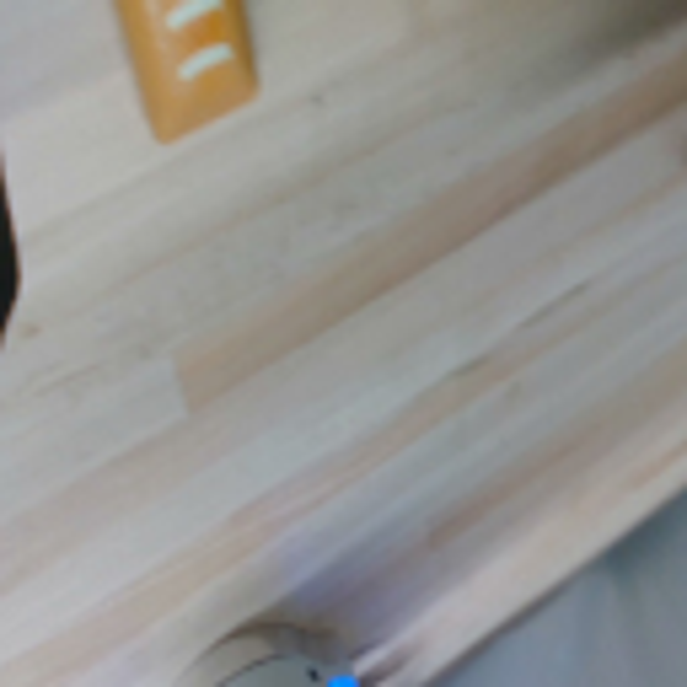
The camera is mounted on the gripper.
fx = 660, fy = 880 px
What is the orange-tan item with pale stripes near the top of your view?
It looks like a toy loaf of bread, with pale slash marks across its top.
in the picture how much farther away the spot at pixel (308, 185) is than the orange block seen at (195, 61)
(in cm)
roughly 8.3 cm
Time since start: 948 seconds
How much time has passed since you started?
948 seconds have passed since the start.
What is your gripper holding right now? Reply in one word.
Nothing
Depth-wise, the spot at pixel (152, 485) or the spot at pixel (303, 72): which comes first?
the spot at pixel (303, 72)
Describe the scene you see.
A pale wooden surface made of joined strips fills most of the view, running diagonally. An orange-tan object with light stripes lies near the top left, and a dark object is just visible at the left edge. At the bottom there is part of a pale rounded object with a bright blue spot, and a grey area lies beyond the edge of the wood.
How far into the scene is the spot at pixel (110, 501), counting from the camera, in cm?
roughly 36.1 cm
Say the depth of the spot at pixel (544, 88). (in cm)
roughly 38.4 cm
